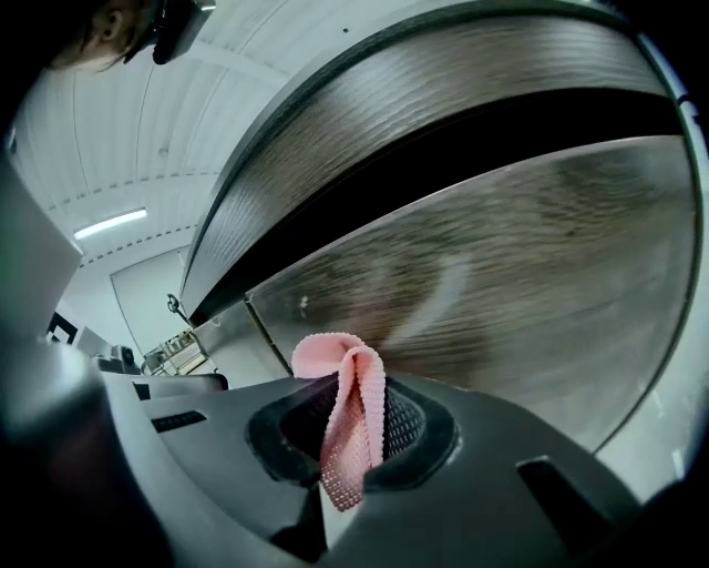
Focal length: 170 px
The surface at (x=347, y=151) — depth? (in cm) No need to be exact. Roughly 6 centimetres
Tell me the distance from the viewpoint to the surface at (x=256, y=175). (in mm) Roughly 83 millimetres
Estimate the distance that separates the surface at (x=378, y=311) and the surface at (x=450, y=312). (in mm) Roughly 35 millimetres
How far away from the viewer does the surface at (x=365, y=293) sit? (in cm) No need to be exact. Roughly 9 centimetres
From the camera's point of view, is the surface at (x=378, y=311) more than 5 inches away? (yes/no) No
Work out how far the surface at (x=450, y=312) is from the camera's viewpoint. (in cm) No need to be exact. Roughly 7 centimetres
